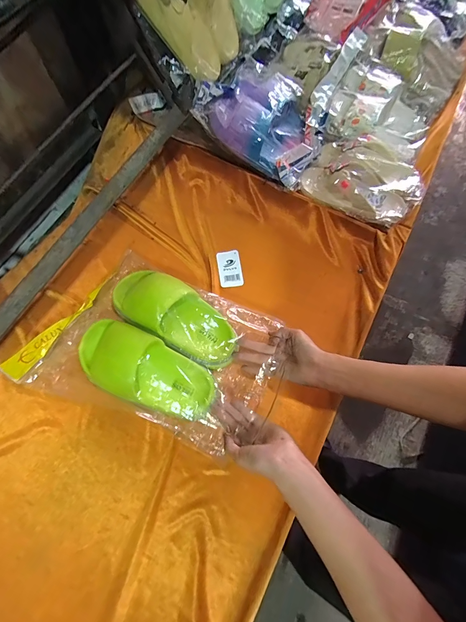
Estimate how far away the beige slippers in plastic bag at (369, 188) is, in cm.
61.2
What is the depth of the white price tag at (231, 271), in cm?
59.4
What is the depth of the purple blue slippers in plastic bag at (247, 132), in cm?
61.5
